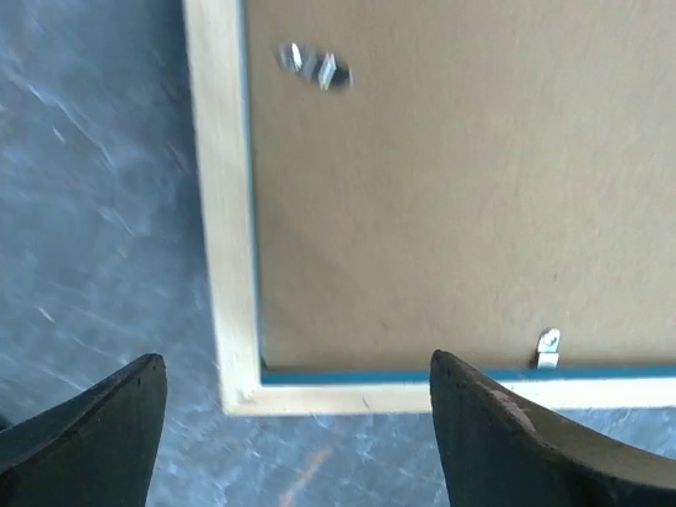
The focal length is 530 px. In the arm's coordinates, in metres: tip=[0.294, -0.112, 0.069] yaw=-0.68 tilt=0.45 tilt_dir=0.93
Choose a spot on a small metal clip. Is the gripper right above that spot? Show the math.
Small metal clip: pixel (548, 343)
Where the gripper would land: (298, 285)
Gap right in the image ≈ 0.099 m
Gap up in the image ≈ -0.025 m
Image right, in the arm's axes = (cos(yaw), sin(yaw)) = (cos(-0.68), sin(-0.68)) = (0.778, -0.629)
Image up, in the arm's axes = (-sin(yaw), cos(yaw)) = (0.629, 0.778)
Move = gap right · image right + gap up · image up = 0.099 · (0.778, -0.629) + (-0.025) · (0.629, 0.778) = (0.061, -0.082) m
Target = tip + move = (0.294, -0.112) + (0.061, -0.082) = (0.355, -0.194) m
Distance to move = √(0.061² + (-0.082)²) = 0.102 m
Lined up (within 0.02 m)? 0.102 ≥ 0.02, so no
